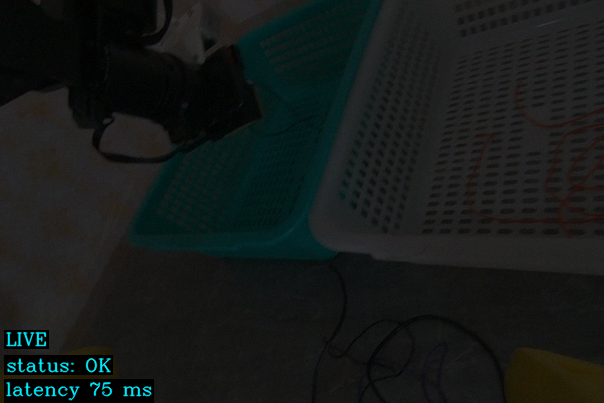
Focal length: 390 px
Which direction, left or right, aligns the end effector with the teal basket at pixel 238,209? Hmm, left.
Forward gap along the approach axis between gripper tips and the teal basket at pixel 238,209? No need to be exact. 408 millimeters from the fingertips.
